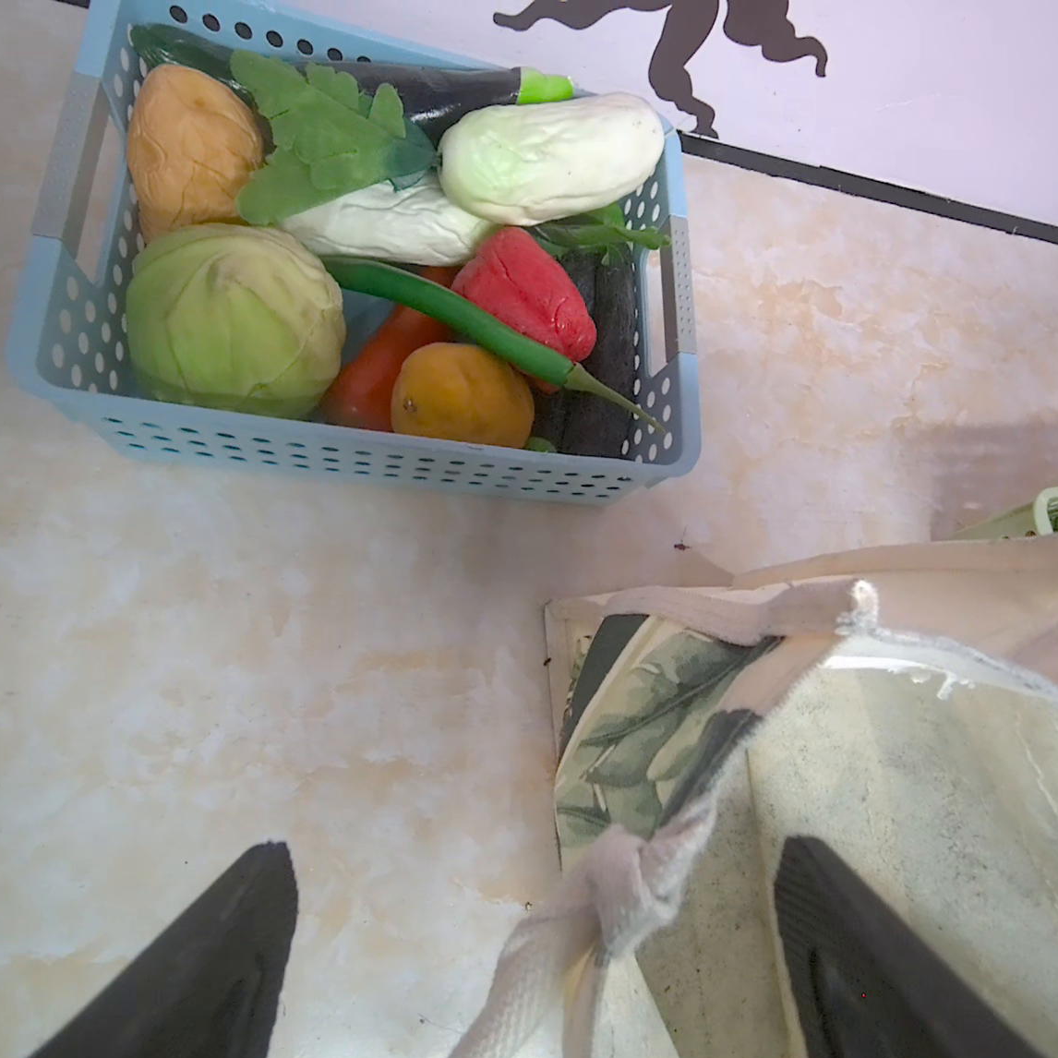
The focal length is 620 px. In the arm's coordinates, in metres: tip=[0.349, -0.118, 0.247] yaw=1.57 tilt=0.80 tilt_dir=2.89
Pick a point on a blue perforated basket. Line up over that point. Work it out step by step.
Blue perforated basket: at (354, 460)
Going straight down, the gripper lands at: (408, 783)
Gap right in the image ≈ -0.037 m
Gap up in the image ≈ 0.142 m
Image right, in the arm's axes = (cos(yaw), sin(yaw)) = (cos(1.57), sin(1.57)) = (0.001, 1.000)
Image up, in the arm's axes = (-sin(yaw), cos(yaw)) = (-1.000, 0.001)
Move = gap right × image right + gap up × image up = -0.037 × (0.001, 1.000) + 0.142 × (-1.000, 0.001) = (-0.142, -0.037) m
Goal = tip + move = (0.349, -0.118) + (-0.142, -0.037) = (0.207, -0.155) m
Length of the move = √((-0.142)² + (-0.037)²) = 0.147 m
Already lined up (within 0.02 m)? 0.147 ≥ 0.02, so no
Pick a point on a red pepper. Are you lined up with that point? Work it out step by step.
Red pepper: at (526, 296)
Going straight down, the gripper lands at: (408, 783)
Gap right in the image ≈ 0.041 m
Gap up in the image ≈ 0.218 m
Image right, in the arm's axes = (cos(yaw), sin(yaw)) = (cos(1.57), sin(1.57)) = (0.001, 1.000)
Image up, in the arm's axes = (-sin(yaw), cos(yaw)) = (-1.000, 0.001)
Move = gap right × image right + gap up × image up = 0.041 × (0.001, 1.000) + 0.218 × (-1.000, 0.001) = (-0.218, 0.041) m
Goal = tip + move = (0.349, -0.118) + (-0.218, 0.041) = (0.131, -0.077) m
Length of the move = √((-0.218)² + 0.041²) = 0.222 m
Lined up (within 0.02 m)? 0.222 ≥ 0.02, so no
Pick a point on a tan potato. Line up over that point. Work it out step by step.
Tan potato: at (190, 144)
Going straight down, the gripper lands at: (408, 783)
Gap right in the image ≈ -0.120 m
Gap up in the image ≈ 0.265 m
Image right, in the arm's axes = (cos(yaw), sin(yaw)) = (cos(1.57), sin(1.57)) = (0.001, 1.000)
Image up, in the arm's axes = (-sin(yaw), cos(yaw)) = (-1.000, 0.001)
Move = gap right × image right + gap up × image up = -0.120 × (0.001, 1.000) + 0.265 × (-1.000, 0.001) = (-0.265, -0.120) m
Goal = tip + move = (0.349, -0.118) + (-0.265, -0.120) = (0.084, -0.238) m
Length of the move = √((-0.265)² + (-0.120)²) = 0.291 m
Already lined up (within 0.02 m)? 0.291 ≥ 0.02, so no
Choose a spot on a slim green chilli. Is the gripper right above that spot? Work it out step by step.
Slim green chilli: at (460, 325)
Going straight down, the gripper lands at: (408, 783)
Gap right in the image ≈ 0.009 m
Gap up in the image ≈ 0.203 m
Image right, in the arm's axes = (cos(yaw), sin(yaw)) = (cos(1.57), sin(1.57)) = (0.001, 1.000)
Image up, in the arm's axes = (-sin(yaw), cos(yaw)) = (-1.000, 0.001)
Move = gap right × image right + gap up × image up = 0.009 × (0.001, 1.000) + 0.203 × (-1.000, 0.001) = (-0.203, 0.009) m
Goal = tip + move = (0.349, -0.118) + (-0.203, 0.009) = (0.146, -0.109) m
Length of the move = √((-0.203)² + 0.009²) = 0.203 m
Lined up (within 0.02 m)? 0.203 ≥ 0.02, so no
